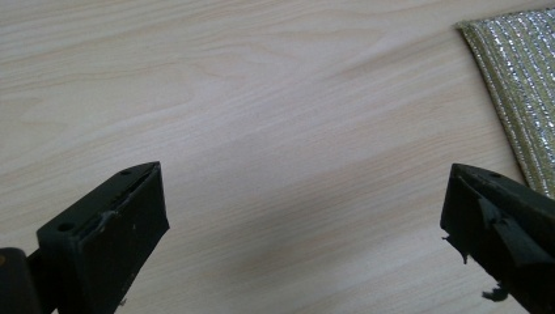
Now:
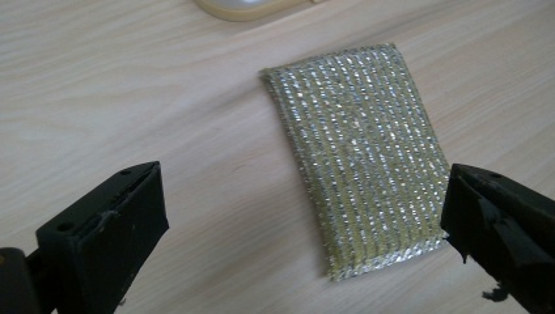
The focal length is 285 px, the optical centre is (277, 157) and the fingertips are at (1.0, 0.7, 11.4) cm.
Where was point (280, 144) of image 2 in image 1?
[476, 92]
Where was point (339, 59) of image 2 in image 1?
[550, 13]
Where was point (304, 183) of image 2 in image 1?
[502, 129]
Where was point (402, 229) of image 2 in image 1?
out of view
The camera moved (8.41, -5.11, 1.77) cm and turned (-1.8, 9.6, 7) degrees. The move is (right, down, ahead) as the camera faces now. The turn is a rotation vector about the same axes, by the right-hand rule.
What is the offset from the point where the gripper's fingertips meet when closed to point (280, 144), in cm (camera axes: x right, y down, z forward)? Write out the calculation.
Same point in image 1: (476, 92)
Lens distortion: small
Corrected for the turn = (476, 92) rotated by (1.8, -9.6, -7) degrees = (404, 70)
Disparity in x = 404 - 280 = 124 px
Pixels from centre = 404 - 277 = 127 px
Depth = (focal length · move right - pixels from centre · move ahead) / disparity = (285 · 8.41 - 127 · 1.77) / 124 = (2396.85 - 224.79) / 124 = 2172.06 / 124 = 17.5 cm
Right of the camera = (x - centre x) · depth / focal length = (280 - 277) · 17.5 / 285 = 0.2 cm
Down from the camera = (y - centre y) · depth / focal length = (144 - 157) · 17.5 / 285 = -0.8 cm
Offset = (right, down, depth) - fingertips = (0.2, -0.8, 17.5) - (1.0, 0.7, 11.4) = (-0.8, -1.5, 6.1) cm
Between the fingers? no
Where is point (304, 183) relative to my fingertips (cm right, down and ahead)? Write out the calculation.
Same point in image 1: (502, 129)
Lens distortion: small
Corrected for the turn = (502, 129) rotated by (1.8, -9.6, -7) degrees = (429, 102)
Disparity in x = 429 - 304 = 125 px
Pixels from centre = 429 - 277 = 152 px
Depth = (focal length · move right - pixels from centre · move ahead) / disparity = (285 · 8.41 - 152 · 1.77) / 125 = (2396.85 - 269.04) / 125 = 2127.81 / 125 = 17.0 cm
Right of the camera = (x - centre x) · depth / focal length = (304 - 277) · 17.0 / 285 = 1.6 cm
Down from the camera = (y - centre y) · depth / focal length = (183 - 157) · 17.0 / 285 = 1.6 cm
Offset = (right, down, depth) - fingertips = (1.6, 1.6, 17.0) - (1.0, 0.7, 11.4) = (0.6, 0.9, 5.6) cm
Between the fingers? no
